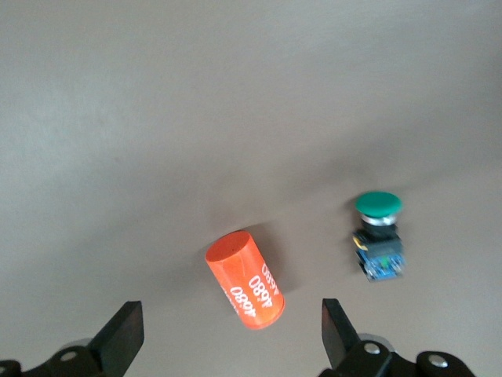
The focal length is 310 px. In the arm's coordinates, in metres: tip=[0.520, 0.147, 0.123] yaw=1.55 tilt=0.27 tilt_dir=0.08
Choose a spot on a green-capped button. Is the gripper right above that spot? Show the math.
Green-capped button: pixel (377, 204)
Spot straight below the gripper: (238, 210)
Offset right in the image ~ 0.122 m
Offset up in the image ~ 0.011 m
Image right, in the arm's axes = (cos(yaw), sin(yaw)) = (cos(1.55), sin(1.55)) = (0.021, 1.000)
Image up, in the arm's axes = (-sin(yaw), cos(yaw)) = (-1.000, 0.021)
Move = offset right * image right + offset up * image up = 0.122 * (0.021, 1.000) + 0.011 * (-1.000, 0.021) = (-0.008, 0.122) m
New position = tip + move = (0.520, 0.147) + (-0.008, 0.122) = (0.512, 0.269) m
Length of the move = sqrt((-0.008)**2 + 0.122**2) = 0.122 m
Lined up (within 0.02 m)? 0.122 >= 0.02, so no
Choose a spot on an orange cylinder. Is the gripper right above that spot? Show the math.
Orange cylinder: pixel (236, 262)
Spot straight below the gripper: (238, 210)
Offset right in the image ~ -0.002 m
Offset up in the image ~ -0.031 m
Image right, in the arm's axes = (cos(yaw), sin(yaw)) = (cos(1.55), sin(1.55)) = (0.021, 1.000)
Image up, in the arm's axes = (-sin(yaw), cos(yaw)) = (-1.000, 0.021)
Move = offset right * image right + offset up * image up = -0.002 * (0.021, 1.000) + (-0.031) * (-1.000, 0.021) = (0.031, -0.003) m
New position = tip + move = (0.520, 0.147) + (0.031, -0.003) = (0.551, 0.144) m
Length of the move = sqrt(0.031**2 + (-0.003)**2) = 0.031 m
Lined up (within 0.02 m)? 0.031 >= 0.02, so no
